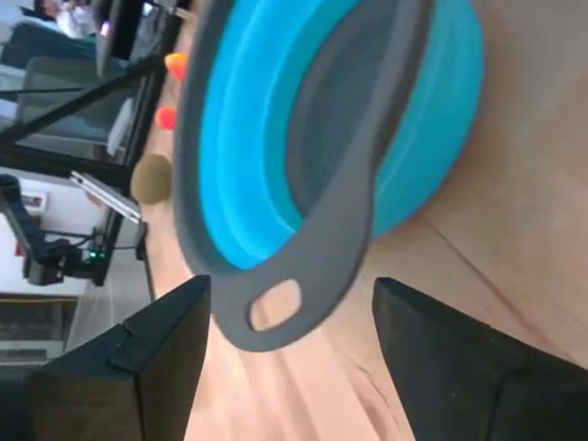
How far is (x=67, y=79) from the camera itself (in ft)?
5.70

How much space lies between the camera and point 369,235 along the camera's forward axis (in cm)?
10.7

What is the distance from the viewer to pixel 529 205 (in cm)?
15.5

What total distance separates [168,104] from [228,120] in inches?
15.10

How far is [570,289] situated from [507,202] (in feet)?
0.12

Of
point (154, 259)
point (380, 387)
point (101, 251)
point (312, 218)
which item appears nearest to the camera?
point (312, 218)

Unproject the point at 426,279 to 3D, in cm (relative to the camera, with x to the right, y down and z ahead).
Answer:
(6.0, 2.7, 18.5)

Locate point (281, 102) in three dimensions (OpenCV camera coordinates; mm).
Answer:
(-9, -80, 272)

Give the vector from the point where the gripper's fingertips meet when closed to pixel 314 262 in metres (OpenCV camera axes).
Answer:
(0.004, -0.007, 0.009)

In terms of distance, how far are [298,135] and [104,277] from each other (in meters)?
0.73

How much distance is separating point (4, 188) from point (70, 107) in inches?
15.96

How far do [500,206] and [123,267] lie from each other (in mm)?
681

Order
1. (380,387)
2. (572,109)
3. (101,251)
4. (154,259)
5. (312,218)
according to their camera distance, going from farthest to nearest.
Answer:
(101,251)
(154,259)
(380,387)
(572,109)
(312,218)

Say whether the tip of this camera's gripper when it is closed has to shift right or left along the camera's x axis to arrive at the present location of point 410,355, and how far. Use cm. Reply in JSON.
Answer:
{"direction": "right", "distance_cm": 2.3}

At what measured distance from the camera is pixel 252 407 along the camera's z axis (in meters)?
0.28

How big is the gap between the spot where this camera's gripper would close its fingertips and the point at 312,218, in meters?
0.02

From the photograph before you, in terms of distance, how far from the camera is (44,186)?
4.96 metres

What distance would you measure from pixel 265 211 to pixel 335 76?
9.6 cm

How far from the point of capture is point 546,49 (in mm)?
160

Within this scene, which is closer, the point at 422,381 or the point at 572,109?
the point at 422,381

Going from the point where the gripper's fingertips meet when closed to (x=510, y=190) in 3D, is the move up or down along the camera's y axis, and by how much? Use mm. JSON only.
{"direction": "up", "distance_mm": 31}

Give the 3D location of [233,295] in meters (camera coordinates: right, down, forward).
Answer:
(-0.024, 0.030, 0.156)

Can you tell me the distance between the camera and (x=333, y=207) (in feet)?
0.38

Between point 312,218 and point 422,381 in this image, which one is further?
point 312,218

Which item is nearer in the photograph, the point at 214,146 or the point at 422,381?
the point at 422,381

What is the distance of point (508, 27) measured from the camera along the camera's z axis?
17.3 cm

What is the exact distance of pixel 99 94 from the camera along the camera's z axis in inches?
24.31
